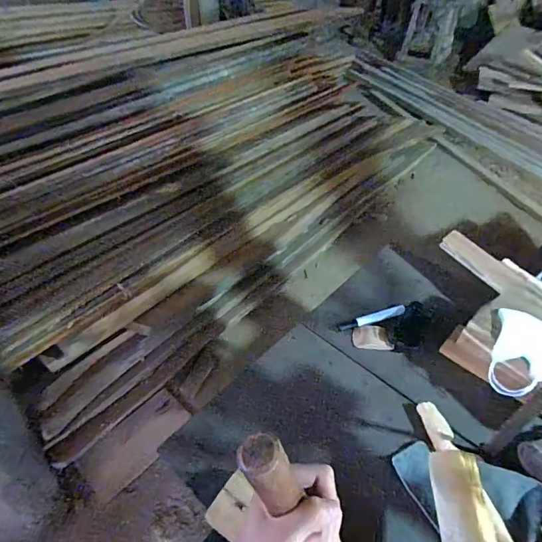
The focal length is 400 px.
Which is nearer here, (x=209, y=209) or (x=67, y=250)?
(x=67, y=250)

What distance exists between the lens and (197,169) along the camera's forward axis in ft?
4.790

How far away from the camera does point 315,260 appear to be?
70.90 inches

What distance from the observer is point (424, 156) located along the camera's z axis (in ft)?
7.445

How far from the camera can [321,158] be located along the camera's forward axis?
1.787 m

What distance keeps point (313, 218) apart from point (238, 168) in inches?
18.03

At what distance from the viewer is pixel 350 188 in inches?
75.73

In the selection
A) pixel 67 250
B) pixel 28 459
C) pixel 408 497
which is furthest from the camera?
pixel 67 250

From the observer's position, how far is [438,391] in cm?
63.6

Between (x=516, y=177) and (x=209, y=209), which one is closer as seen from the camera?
(x=209, y=209)

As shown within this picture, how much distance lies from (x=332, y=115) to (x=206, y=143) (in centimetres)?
62.5

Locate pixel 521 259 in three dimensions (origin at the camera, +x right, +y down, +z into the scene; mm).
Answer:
(1018, -47, 1632)

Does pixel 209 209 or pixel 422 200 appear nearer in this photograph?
pixel 209 209

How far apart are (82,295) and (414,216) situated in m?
1.863

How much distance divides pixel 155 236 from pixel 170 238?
0.171ft

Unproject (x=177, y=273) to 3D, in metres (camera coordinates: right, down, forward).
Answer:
(-0.321, 0.008, 1.378)

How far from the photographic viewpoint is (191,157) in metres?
1.452

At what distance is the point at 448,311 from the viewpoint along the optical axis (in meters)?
0.719

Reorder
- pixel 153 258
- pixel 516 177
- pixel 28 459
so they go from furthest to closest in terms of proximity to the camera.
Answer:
pixel 516 177, pixel 153 258, pixel 28 459

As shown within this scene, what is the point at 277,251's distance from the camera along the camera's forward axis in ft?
5.323

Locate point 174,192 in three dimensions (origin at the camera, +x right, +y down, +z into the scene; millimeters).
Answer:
(-340, -275, 1411)

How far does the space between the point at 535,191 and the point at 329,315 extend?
2062mm

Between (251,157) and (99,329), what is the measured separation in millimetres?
805
